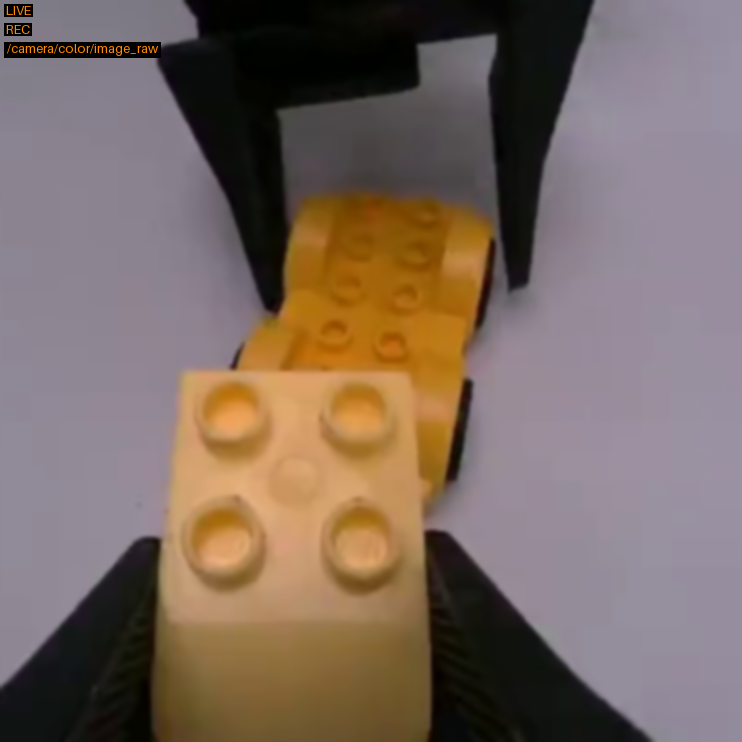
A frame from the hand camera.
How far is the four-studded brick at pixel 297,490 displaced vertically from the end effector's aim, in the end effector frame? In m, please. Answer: Up: 0.01 m
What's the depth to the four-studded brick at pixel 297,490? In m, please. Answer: 0.09 m
